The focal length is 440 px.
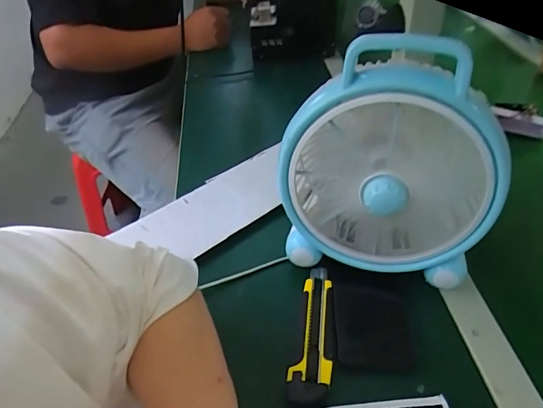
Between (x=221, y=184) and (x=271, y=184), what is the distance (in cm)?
7.1

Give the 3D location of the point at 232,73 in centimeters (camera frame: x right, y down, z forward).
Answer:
(-8.1, -26.9, 90.6)

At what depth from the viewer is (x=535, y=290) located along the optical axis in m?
0.964

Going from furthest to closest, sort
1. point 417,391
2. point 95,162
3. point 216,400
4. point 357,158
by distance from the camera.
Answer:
point 95,162 → point 357,158 → point 417,391 → point 216,400

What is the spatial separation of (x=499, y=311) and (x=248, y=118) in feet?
2.437

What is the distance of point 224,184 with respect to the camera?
611mm

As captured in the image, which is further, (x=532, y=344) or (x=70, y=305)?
(x=532, y=344)

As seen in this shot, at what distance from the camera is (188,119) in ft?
3.758

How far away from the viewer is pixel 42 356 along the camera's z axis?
25.6 centimetres

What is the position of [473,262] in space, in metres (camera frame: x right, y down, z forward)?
(0.444, 0.129, 0.964)

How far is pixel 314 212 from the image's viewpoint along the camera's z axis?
1.693 feet

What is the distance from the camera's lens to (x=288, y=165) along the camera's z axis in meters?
0.426

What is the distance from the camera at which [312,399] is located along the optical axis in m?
0.381

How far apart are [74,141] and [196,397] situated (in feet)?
3.199

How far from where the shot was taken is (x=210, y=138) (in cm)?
119.0

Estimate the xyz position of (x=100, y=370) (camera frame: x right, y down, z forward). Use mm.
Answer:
(-119, 115, 304)

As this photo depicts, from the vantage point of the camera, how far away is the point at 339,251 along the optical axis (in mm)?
477

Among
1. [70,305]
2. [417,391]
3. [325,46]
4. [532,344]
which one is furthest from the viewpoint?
[532,344]

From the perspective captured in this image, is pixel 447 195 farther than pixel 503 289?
No

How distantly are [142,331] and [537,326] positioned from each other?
0.992 meters

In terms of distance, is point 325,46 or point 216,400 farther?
point 325,46

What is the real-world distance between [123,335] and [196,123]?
88.5 centimetres

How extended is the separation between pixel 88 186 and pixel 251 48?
72.2cm
